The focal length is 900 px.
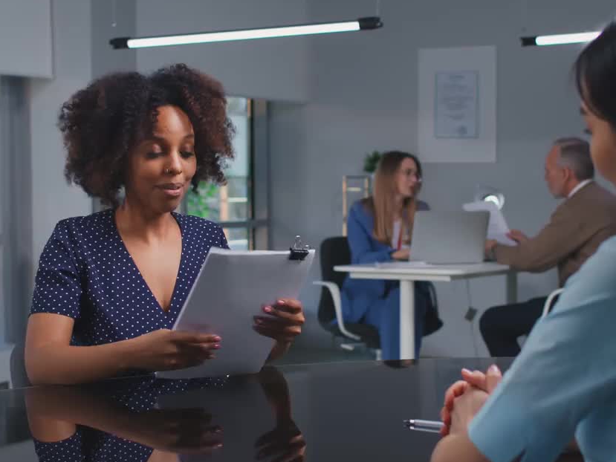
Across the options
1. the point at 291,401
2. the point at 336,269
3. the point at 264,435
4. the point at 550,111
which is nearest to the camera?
the point at 264,435

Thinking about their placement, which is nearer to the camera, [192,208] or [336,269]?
[336,269]

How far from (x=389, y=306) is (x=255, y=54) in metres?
2.86

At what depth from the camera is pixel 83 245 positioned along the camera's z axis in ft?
6.92

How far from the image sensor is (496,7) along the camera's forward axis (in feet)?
23.9

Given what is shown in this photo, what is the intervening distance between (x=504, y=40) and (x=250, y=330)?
589 centimetres

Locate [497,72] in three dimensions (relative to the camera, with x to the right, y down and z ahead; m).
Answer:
(1.52, -1.28, 7.25)

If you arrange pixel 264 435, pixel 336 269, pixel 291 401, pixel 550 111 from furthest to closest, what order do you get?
pixel 550 111 → pixel 336 269 → pixel 291 401 → pixel 264 435

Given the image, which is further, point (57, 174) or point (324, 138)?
point (324, 138)

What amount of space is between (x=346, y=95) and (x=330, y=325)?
2743 millimetres

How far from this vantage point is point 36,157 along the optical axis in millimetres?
5906

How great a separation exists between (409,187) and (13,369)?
4338 mm

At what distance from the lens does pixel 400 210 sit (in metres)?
6.24

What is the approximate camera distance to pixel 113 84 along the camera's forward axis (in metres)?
2.26

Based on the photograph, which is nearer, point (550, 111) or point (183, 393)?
point (183, 393)

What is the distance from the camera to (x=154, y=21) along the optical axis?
665cm

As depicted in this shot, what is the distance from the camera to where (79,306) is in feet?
6.79

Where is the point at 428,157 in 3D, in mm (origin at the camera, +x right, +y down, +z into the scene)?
(1009, -620, 7547)

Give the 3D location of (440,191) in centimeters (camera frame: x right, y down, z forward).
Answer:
(110, -33, 749)

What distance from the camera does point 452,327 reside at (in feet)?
24.9

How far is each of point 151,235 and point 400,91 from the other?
18.8 feet

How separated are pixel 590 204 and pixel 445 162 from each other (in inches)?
98.4

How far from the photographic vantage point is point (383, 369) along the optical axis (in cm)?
208
